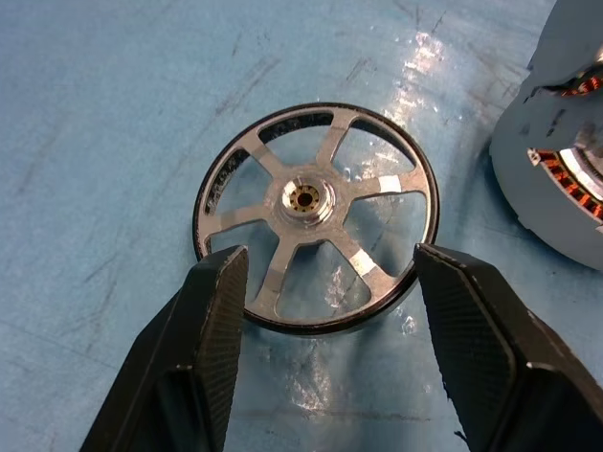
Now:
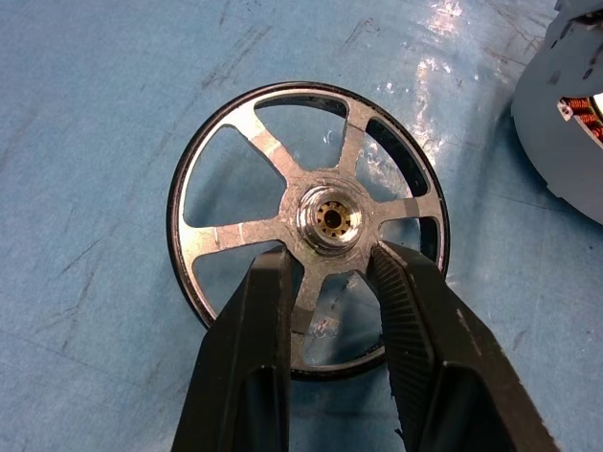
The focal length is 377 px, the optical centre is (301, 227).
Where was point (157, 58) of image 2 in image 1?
[174, 84]
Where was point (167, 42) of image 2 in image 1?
[183, 69]
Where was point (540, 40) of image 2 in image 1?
[515, 87]
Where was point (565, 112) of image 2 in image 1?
[533, 158]
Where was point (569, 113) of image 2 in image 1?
[537, 159]
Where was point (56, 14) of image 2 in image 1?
[79, 37]
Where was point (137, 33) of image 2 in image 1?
[155, 60]
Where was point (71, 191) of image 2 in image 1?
[94, 205]
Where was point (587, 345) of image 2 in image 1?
hidden
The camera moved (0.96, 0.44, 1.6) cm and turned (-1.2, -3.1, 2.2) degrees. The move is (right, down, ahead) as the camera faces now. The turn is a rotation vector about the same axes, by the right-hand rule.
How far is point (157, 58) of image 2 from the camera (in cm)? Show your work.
Same point in image 1: (174, 84)
Lens distortion: small
Corrected for the turn = (174, 84) rotated by (1.2, 3.1, -2.2) degrees = (190, 82)
Shift in x = 190 - 157 = 33 px
Pixels from centre = 190 - 301 = -111 px
Depth = (focal length * move right - pixels from centre * move ahead) / shift = (377 * 0.96 - (-111) * 1.6) / 33 = (361.92 - (-177.6)) / 33 = 539.52 / 33 = 16.3 cm
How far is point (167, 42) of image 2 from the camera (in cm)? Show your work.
Same point in image 1: (183, 69)
Lens distortion: small
Corrected for the turn = (183, 69) rotated by (1.2, 3.1, -2.2) degrees = (198, 66)
Shift in x = 198 - 167 = 31 px
Pixels from centre = 198 - 301 = -103 px
Depth = (focal length * move right - pixels from centre * move ahead) / shift = (377 * 0.96 - (-103) * 1.6) / 31 = (361.92 - (-164.8)) / 31 = 526.72 / 31 = 17.0 cm
